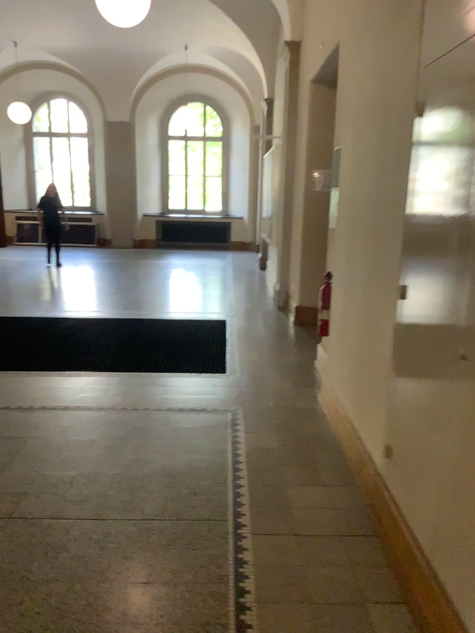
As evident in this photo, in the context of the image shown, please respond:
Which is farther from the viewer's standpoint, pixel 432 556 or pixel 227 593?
pixel 227 593

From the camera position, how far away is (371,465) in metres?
2.51

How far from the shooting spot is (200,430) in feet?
11.0

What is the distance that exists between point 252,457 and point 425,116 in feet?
6.56

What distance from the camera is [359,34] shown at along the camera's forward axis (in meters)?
2.95

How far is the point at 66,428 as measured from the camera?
3305mm

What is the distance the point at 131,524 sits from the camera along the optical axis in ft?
7.75

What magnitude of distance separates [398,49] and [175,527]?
2304 millimetres

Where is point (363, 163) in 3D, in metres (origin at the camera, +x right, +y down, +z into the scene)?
(0.66, -0.76, 2.76)

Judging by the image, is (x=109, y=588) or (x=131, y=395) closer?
(x=109, y=588)

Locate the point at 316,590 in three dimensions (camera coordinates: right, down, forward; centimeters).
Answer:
(30, 106, 200)

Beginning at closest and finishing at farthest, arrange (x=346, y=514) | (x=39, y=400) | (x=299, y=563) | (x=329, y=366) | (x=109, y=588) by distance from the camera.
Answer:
(x=109, y=588) → (x=299, y=563) → (x=346, y=514) → (x=329, y=366) → (x=39, y=400)

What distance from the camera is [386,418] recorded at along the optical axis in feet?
7.46

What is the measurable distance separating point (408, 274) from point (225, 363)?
2.92 metres

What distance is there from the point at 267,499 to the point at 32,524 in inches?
42.7

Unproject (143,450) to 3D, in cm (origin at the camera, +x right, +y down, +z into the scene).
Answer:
(-54, 81, 305)

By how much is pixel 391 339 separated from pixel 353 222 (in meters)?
0.92

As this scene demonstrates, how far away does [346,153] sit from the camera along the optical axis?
9.53 feet

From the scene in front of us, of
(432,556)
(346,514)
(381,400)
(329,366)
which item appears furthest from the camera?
(329,366)

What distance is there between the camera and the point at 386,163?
2342 mm

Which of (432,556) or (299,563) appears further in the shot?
(299,563)

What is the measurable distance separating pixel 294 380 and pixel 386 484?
2.01 metres

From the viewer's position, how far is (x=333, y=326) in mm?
3227
